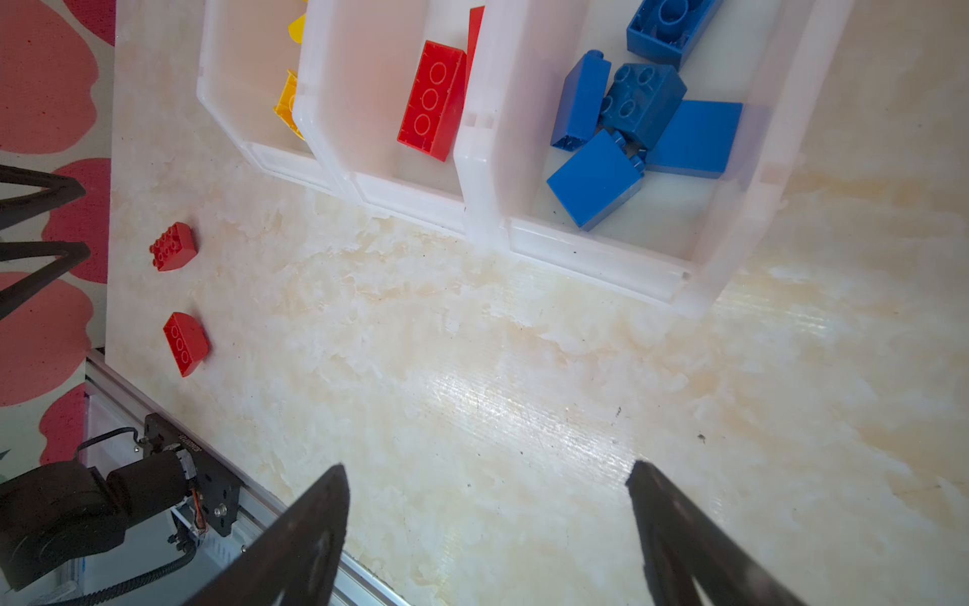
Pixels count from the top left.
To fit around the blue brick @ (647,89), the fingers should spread 3.7cm.
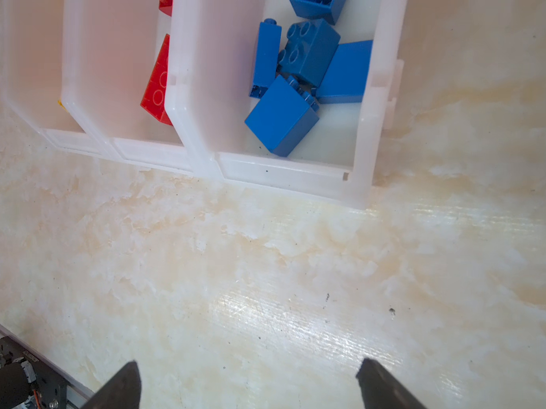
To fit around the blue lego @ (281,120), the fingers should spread 4.0cm.
